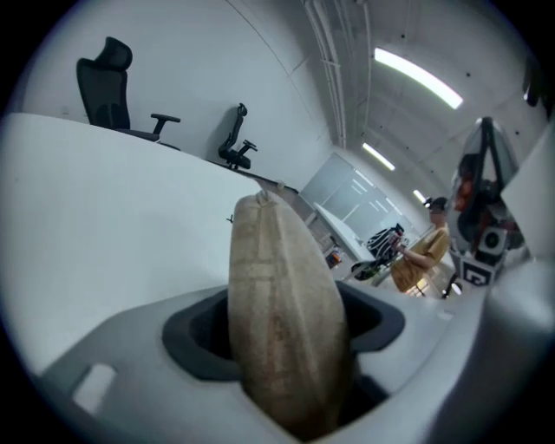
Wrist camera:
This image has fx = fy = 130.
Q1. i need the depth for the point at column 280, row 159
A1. 3.13 metres

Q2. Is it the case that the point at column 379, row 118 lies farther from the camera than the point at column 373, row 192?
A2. no

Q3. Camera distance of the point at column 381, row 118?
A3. 2.58 metres

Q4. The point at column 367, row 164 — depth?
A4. 4.23 metres

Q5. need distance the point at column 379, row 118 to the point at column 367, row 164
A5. 1.82 metres

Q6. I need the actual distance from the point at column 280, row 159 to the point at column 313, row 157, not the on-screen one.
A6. 1.60 metres

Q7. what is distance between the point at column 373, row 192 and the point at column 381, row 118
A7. 2.53 metres

